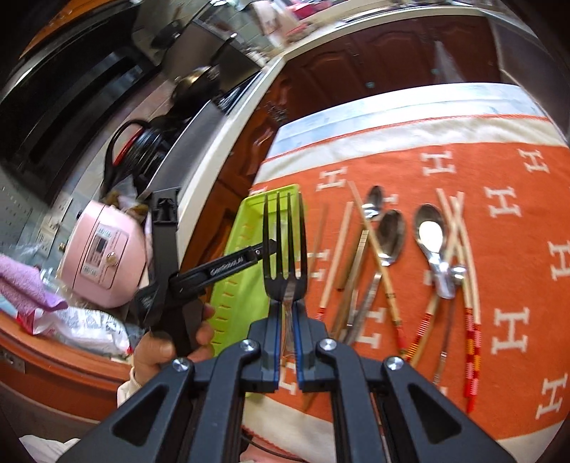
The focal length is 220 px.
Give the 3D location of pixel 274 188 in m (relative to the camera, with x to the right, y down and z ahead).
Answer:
(-0.024, -0.115, 0.427)

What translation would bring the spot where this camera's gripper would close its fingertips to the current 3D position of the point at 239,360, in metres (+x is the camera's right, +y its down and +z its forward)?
(-0.018, 0.006, -0.058)

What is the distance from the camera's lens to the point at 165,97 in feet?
2.762

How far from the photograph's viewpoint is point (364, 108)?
0.379 metres

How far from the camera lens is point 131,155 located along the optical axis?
47.3 centimetres

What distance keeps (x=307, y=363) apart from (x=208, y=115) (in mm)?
668

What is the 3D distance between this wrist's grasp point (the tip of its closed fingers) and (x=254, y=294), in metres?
0.212

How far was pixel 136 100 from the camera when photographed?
714 millimetres

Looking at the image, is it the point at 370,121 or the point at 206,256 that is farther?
the point at 206,256

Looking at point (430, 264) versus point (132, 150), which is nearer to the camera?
point (430, 264)

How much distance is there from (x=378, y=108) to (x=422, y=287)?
0.370 meters

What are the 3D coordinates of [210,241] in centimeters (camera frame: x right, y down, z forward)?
(-17.9, -1.0, 49.4)

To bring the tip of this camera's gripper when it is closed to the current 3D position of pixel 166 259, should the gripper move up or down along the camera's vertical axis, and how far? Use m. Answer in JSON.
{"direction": "up", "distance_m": 0.025}

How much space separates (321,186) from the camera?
35.0cm

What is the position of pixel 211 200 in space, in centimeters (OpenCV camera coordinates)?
(-17.9, -11.0, 49.8)

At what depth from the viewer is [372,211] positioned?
0.877 feet

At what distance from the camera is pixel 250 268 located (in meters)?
0.361

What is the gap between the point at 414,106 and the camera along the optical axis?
0.993ft

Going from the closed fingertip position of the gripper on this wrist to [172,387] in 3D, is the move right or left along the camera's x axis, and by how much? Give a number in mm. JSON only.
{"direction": "left", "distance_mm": 37}

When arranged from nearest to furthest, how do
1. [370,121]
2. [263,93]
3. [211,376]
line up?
1. [211,376]
2. [370,121]
3. [263,93]

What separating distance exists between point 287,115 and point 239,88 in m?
0.266

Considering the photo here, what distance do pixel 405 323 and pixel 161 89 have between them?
4.520 ft

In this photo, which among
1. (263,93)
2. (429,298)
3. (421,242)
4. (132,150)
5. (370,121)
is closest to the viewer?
(429,298)

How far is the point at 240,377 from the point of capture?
0.215 ft

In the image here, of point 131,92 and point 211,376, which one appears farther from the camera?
point 131,92

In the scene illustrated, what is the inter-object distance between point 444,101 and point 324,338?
46.0cm

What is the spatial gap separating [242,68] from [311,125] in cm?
70.1
